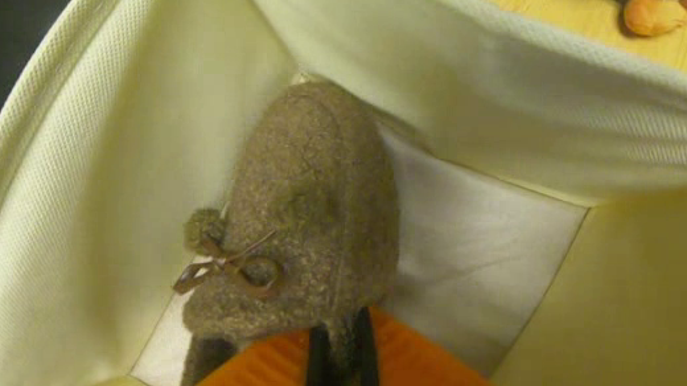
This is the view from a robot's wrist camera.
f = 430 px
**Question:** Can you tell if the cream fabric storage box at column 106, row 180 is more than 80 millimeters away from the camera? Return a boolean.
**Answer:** True

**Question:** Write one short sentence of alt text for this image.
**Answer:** A gripper with orange and black parts reaches toward a brown felt shoe inside a cream fabric bin.

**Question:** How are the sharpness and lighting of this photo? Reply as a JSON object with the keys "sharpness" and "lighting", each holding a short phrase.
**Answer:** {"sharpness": "somewhat soft and grainy", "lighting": "dim with a warm yellowish tint"}

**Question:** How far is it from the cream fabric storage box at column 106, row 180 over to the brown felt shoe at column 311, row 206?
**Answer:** 72 millimeters

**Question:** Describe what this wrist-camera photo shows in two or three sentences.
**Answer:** A brown, fuzzy felt slipper or shoe with a small bow and pom-pom lies at the bottom of a cream fabric bin. Orange and black gripper parts reach in from the bottom edge of the view. Outside the bin, a bit of a light wooden-looking surface with an orange-brown object on it shows at the top right.

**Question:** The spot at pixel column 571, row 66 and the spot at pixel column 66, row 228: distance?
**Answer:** 154 millimeters

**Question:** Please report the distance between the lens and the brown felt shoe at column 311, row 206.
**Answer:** 146 millimeters

